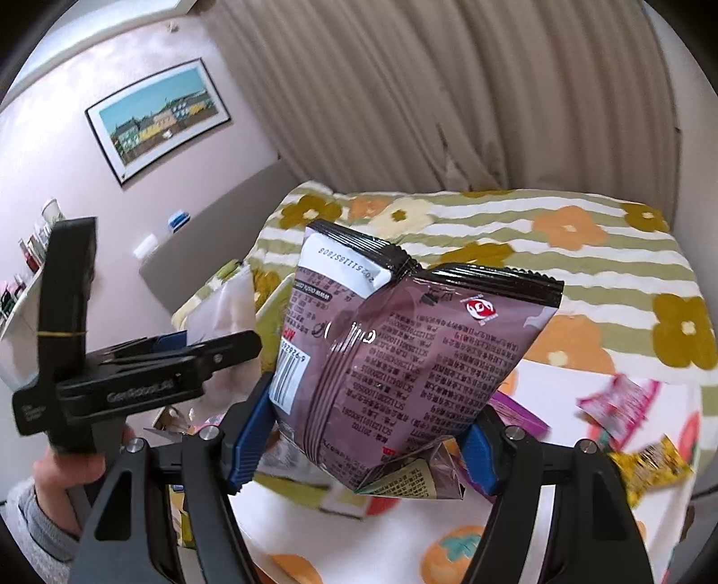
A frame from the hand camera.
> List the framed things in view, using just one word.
Picture
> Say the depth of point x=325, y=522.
Maybe 25.5 centimeters.
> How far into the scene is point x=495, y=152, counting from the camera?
Somewhere near 93.0 centimeters.
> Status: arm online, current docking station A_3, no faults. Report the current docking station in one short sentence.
The current docking station is A_3.
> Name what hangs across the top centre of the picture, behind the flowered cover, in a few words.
a beige-grey curtain
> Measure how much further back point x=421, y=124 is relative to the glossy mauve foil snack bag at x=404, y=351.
Looks like 91.1 centimeters.
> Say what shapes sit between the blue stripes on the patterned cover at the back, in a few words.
Flowers, but the stripes are green
